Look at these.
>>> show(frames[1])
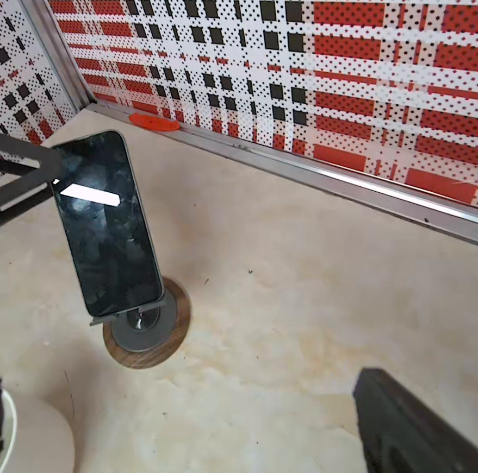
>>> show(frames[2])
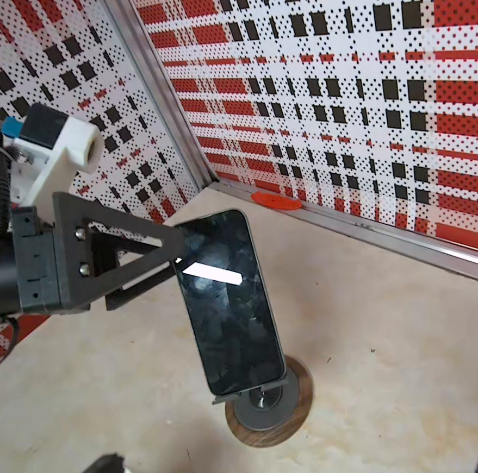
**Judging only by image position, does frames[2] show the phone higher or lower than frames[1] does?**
Lower.

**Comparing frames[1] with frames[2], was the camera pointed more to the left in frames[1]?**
No.

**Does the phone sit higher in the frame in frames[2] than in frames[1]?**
No.

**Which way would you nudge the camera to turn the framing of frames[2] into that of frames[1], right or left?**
Right.

